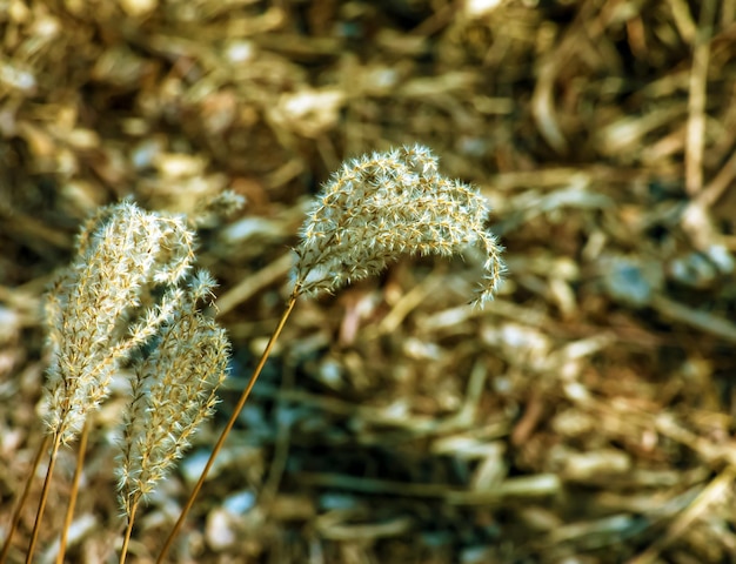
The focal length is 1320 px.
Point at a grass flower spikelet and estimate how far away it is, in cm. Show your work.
Position in the image: (172, 394)
Edges: (127, 514), (212, 279)
Apparent span = sqrt((212 - 127)**2 + (514 - 279)**2) = 250 px
Physical span ~ 19.3 cm
Depth = focal length * physical span / apparent span = 1320 * 19.3 / 250 = 101.9 cm
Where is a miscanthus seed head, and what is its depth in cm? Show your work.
Position in the image: (108, 306)
Edges: (49, 428), (153, 214)
Apparent span = sqrt((153 - 49)**2 + (428 - 214)**2) = 238 px
Physical span ~ 18.4 cm
Depth = focal length * physical span / apparent span = 1320 * 18.4 / 238 = 102.1 cm
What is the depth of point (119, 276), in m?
1.017
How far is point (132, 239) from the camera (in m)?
1.022
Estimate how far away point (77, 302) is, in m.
1.027
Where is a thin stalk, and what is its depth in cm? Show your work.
Position in the image: (44, 497)
Edges: (27, 563), (59, 432)
Apparent span = sqrt((59 - 27)**2 + (563 - 432)**2) = 135 px
Physical span ~ 10.4 cm
Depth = focal length * physical span / apparent span = 1320 * 10.4 / 135 = 101.7 cm
